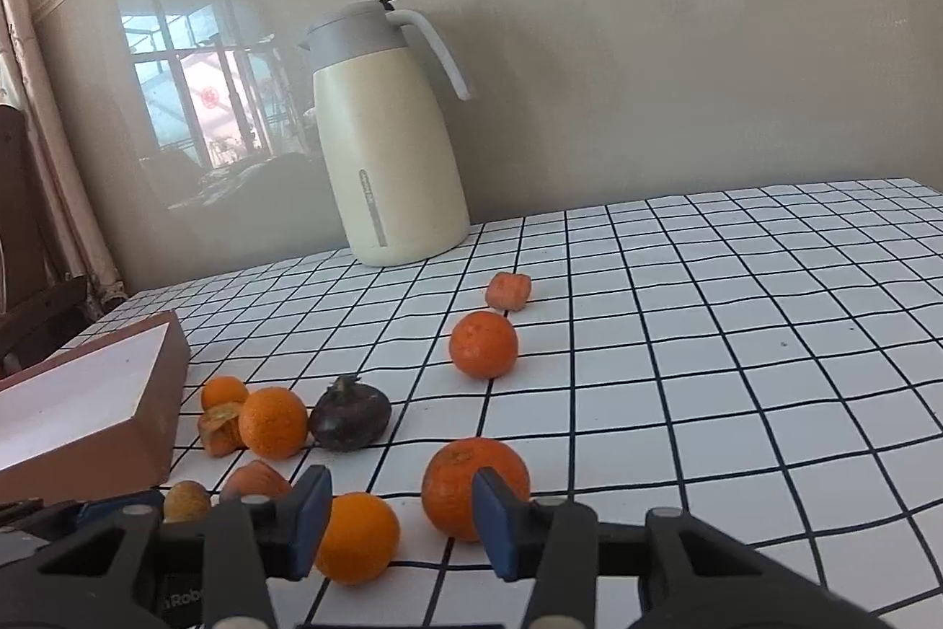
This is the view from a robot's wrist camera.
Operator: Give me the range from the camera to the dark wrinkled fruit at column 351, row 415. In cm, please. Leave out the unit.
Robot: 27
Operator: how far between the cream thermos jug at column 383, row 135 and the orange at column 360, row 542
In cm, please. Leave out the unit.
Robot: 40
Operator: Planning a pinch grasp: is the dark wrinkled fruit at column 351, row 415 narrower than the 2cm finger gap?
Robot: no
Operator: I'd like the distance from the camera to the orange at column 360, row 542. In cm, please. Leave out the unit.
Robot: 19
